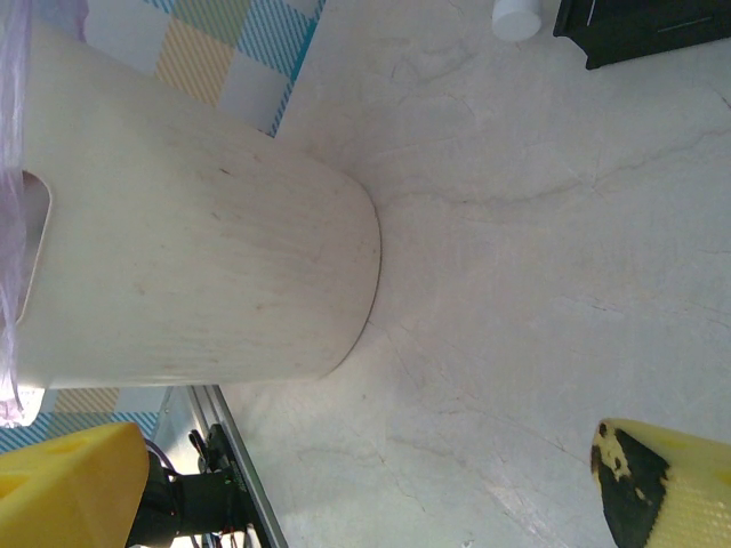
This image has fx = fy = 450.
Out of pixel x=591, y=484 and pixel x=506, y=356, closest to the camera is pixel x=591, y=484.
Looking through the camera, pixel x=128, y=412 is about 76 cm away.
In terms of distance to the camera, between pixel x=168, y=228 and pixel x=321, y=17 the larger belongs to pixel x=321, y=17.
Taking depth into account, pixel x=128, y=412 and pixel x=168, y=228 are 62 cm apart.
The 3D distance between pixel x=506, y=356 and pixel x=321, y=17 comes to 52 cm.
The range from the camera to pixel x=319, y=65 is 57 cm.
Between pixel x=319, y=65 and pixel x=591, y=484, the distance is 53 cm.
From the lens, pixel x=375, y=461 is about 35 cm away.
